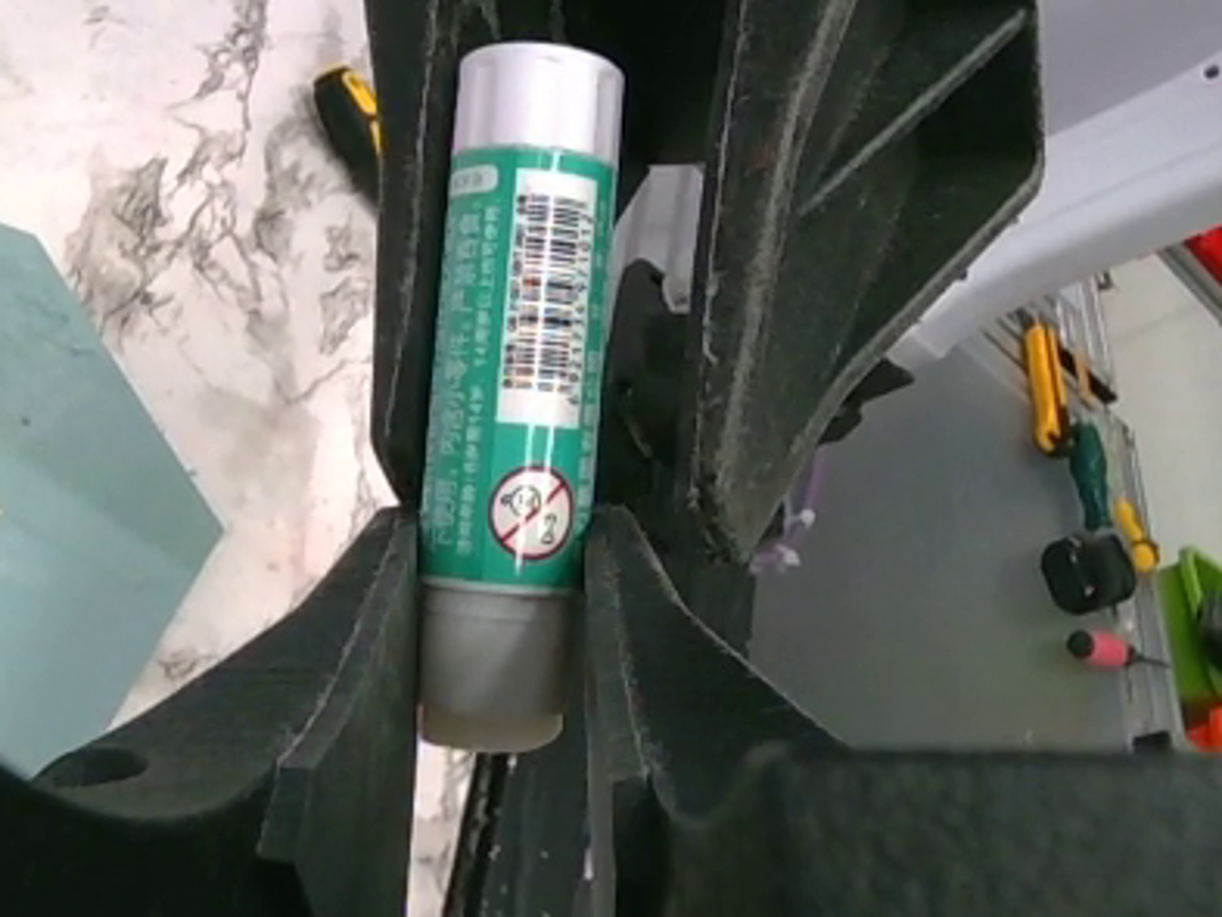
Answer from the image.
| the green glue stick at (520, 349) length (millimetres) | 78 |
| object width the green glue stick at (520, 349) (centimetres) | 1.8 |
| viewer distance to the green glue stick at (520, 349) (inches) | 5.2 |
